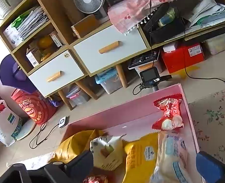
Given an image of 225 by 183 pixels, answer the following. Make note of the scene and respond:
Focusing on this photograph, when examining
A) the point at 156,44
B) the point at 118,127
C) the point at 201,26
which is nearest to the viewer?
the point at 118,127

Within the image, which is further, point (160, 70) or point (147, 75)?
point (160, 70)

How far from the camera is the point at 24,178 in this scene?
0.07 metres

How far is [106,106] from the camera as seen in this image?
1101mm

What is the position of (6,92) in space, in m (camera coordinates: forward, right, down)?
(1.574, -1.050, -0.019)

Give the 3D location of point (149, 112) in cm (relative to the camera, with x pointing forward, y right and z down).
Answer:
(33.3, 6.8, 3.8)

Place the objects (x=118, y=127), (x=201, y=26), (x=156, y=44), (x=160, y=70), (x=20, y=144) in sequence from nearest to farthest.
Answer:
(x=118, y=127), (x=201, y=26), (x=156, y=44), (x=160, y=70), (x=20, y=144)

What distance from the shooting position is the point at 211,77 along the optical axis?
80.4 cm

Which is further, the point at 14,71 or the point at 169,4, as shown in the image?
the point at 14,71

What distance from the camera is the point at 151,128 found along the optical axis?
0.31m

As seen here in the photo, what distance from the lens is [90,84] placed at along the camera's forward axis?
1214 millimetres

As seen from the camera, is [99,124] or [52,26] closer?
[99,124]

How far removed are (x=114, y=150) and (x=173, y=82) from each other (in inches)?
29.41

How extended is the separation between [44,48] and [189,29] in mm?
902

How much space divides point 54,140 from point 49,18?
2.439 ft

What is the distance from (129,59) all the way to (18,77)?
0.79 m

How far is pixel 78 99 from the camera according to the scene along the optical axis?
1261 millimetres

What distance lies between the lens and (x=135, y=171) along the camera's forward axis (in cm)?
20.2

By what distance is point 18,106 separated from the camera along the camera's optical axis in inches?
63.38

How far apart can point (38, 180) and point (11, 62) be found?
133.9 cm

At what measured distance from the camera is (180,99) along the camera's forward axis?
0.954 feet

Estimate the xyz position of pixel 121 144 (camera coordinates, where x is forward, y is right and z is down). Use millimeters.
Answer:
(259, 12, 77)

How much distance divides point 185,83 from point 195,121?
651 mm
